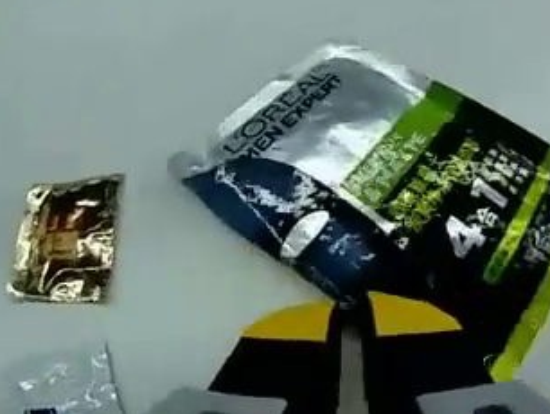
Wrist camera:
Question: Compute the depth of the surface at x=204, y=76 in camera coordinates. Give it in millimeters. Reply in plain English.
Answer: The surface at x=204, y=76 sits 198 millimeters from the camera.

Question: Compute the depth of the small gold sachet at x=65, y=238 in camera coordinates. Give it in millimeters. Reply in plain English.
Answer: The small gold sachet at x=65, y=238 sits 163 millimeters from the camera.

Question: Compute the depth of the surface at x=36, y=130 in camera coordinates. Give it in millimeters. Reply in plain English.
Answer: The surface at x=36, y=130 sits 205 millimeters from the camera.

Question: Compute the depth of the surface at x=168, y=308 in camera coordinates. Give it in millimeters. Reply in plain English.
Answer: The surface at x=168, y=308 sits 141 millimeters from the camera.

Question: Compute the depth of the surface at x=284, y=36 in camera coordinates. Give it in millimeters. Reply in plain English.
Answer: The surface at x=284, y=36 sits 202 millimeters from the camera.

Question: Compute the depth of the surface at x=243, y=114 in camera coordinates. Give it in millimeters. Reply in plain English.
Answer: The surface at x=243, y=114 sits 176 millimeters from the camera.

